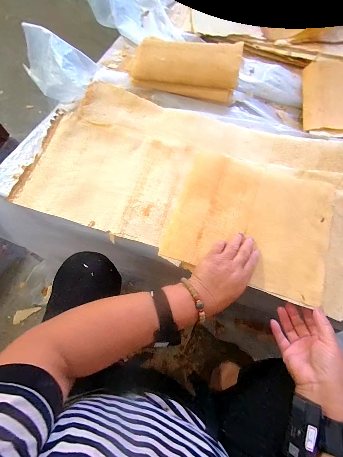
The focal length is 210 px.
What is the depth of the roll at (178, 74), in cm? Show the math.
Opposite edges: (133, 54), (239, 74)
Actual span ≈ 28.3 cm
Span in the image = √((239 − 133)² + (74 − 54)²) = 108 px
Depth = focal length × actual span / span in the image = 210 × 28.3 / 108 = 55.0 cm
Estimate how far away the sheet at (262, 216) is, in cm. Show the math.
Opposite edges: (179, 199), (327, 249)
Actual span ≈ 32.0 cm
Span in the image = √((327 − 179)² + (249 − 199)²) = 156 px
Depth = focal length × actual span / span in the image = 210 × 32.0 / 156 = 43.1 cm
